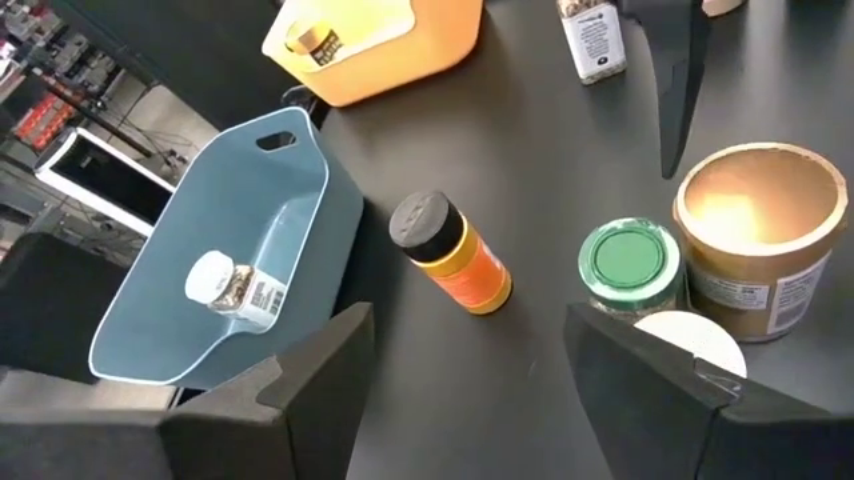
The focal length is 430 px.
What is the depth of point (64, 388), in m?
2.357
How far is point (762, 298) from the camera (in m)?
0.197
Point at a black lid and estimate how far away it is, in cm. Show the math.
Position in the image: (424, 226)
Opposite edges: (402, 201), (450, 249)
Apparent size = √((450 − 402)² + (249 − 201)²) = 68 px
Real size ≈ 4.6 cm
Distance from the camera = focal length × real size / apparent size = 430 × 4.6 / 68 = 29.1 cm
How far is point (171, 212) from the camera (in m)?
0.459
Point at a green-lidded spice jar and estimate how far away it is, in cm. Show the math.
Position in the image: (630, 259)
Opposite edges: (585, 283), (680, 253)
Apparent size = √((680 − 585)² + (283 − 253)²) = 100 px
Real size ≈ 4.3 cm
Distance from the camera = focal length × real size / apparent size = 430 × 4.3 / 100 = 18.5 cm
